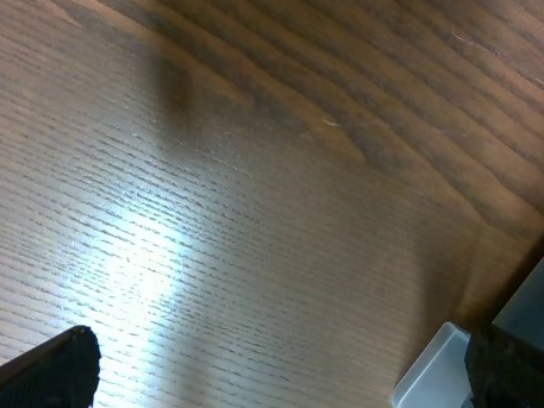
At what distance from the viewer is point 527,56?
184 mm

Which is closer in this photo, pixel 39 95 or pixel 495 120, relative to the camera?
pixel 39 95

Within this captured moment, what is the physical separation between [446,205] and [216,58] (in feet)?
0.443

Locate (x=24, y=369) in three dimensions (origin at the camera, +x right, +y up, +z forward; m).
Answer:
(-0.046, -0.031, 0.070)

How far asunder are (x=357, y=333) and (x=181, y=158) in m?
0.134

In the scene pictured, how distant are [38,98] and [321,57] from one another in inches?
4.75

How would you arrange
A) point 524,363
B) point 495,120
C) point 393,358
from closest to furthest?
point 524,363, point 495,120, point 393,358

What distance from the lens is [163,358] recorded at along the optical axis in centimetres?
20.1

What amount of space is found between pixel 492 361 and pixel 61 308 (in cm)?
18.4

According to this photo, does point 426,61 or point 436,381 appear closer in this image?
point 426,61

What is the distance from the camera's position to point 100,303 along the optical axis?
18.7cm

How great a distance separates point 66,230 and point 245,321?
0.098 meters

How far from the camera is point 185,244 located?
0.608 ft

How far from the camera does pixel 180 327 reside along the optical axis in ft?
0.647

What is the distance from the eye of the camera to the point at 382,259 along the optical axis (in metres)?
0.203

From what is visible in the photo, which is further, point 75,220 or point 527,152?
point 527,152

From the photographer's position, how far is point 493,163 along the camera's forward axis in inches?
7.76

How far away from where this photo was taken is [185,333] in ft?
0.652

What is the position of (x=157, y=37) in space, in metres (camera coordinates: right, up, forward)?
(-0.047, 0.068, 0.159)

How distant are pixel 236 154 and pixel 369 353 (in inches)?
5.40

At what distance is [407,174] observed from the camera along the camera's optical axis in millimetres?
192

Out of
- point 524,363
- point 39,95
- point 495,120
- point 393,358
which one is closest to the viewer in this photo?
point 524,363

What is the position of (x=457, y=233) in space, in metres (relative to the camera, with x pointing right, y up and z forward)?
(0.099, -0.016, 0.206)
